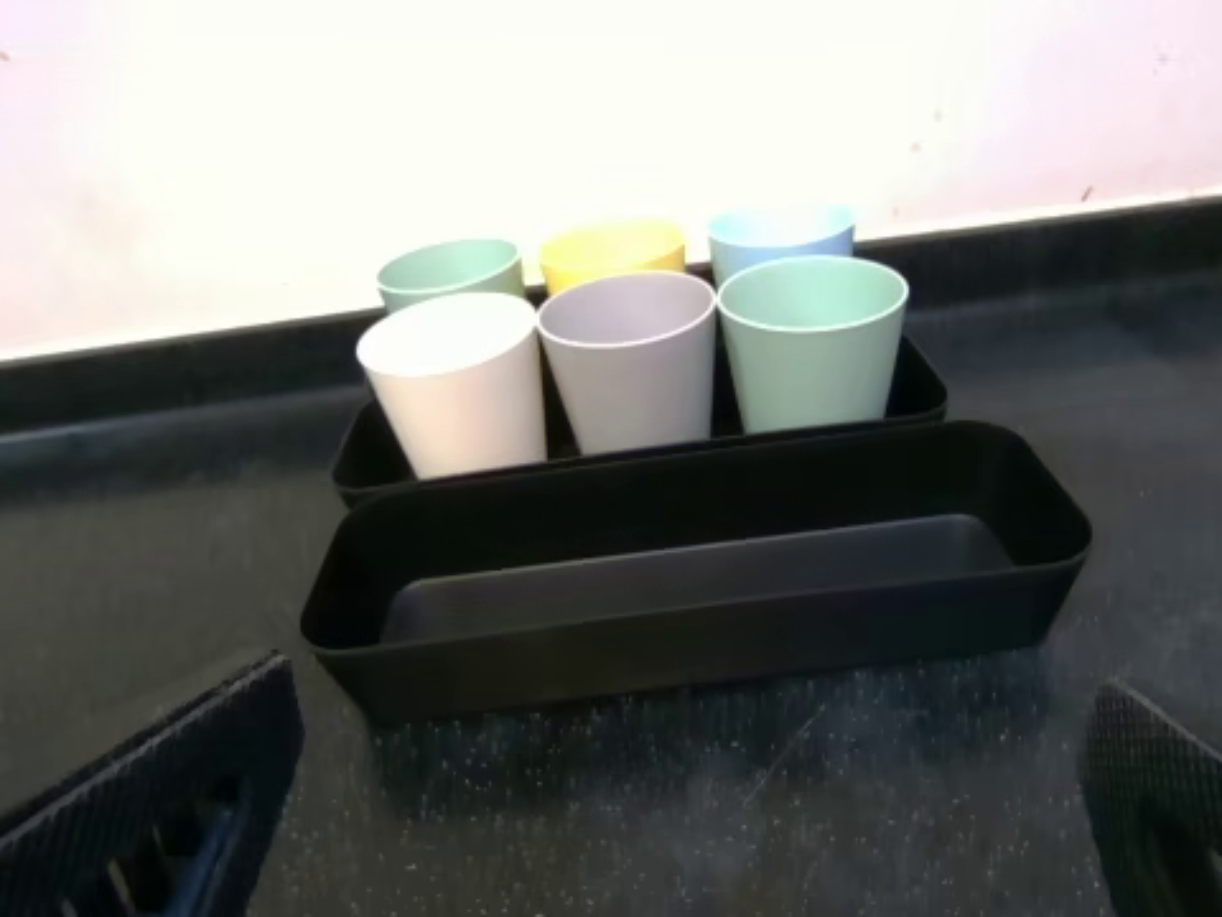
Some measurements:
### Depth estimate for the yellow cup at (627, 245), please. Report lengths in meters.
Roughly 0.464 m.

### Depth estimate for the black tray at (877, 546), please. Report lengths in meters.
Roughly 0.338 m.

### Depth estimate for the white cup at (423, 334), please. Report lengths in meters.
Roughly 0.377 m.

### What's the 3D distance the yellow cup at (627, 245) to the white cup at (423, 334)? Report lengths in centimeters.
It comes to 14.1 cm.

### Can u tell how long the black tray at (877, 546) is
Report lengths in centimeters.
around 26.8 cm

